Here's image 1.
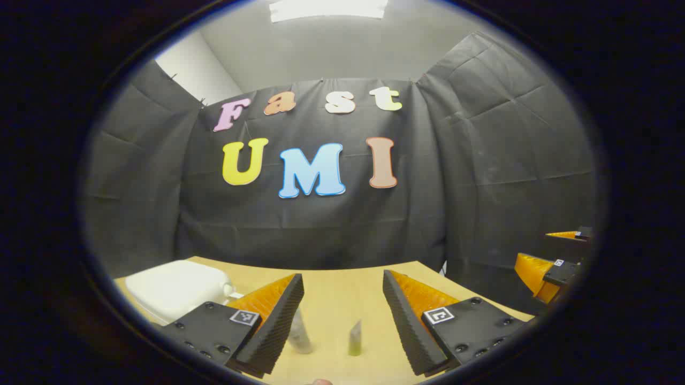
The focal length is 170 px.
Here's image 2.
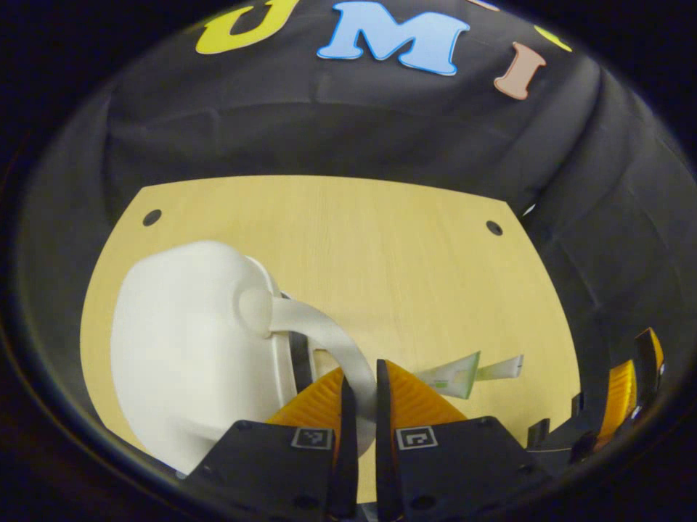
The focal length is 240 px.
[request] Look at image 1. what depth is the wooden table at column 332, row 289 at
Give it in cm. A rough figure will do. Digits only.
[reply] 50
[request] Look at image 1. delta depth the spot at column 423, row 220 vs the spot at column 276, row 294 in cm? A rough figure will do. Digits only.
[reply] 79
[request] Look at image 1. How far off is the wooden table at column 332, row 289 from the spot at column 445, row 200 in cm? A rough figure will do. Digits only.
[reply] 81
